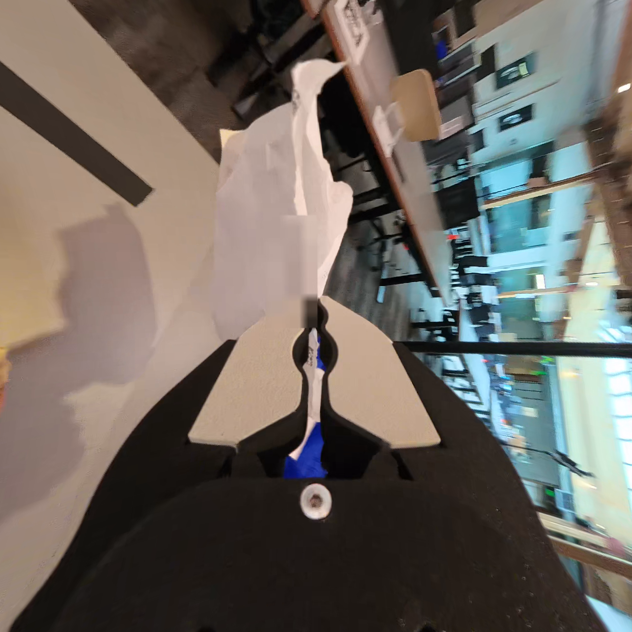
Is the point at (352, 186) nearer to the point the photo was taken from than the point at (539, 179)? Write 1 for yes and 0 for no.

1

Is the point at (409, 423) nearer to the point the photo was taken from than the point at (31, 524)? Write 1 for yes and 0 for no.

1

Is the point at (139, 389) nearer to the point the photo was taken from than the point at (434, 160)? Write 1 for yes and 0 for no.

1

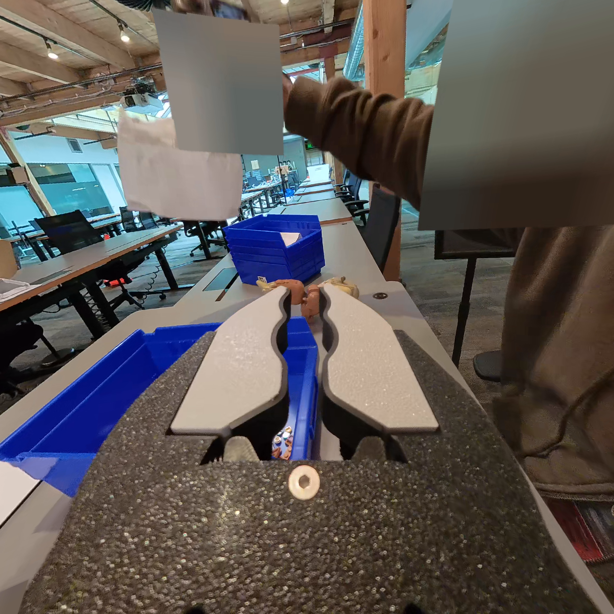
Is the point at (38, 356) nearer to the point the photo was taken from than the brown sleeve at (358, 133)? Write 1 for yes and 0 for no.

0

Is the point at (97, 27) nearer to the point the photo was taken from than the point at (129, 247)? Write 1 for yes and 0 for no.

0

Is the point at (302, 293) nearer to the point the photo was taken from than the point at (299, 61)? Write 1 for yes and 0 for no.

1

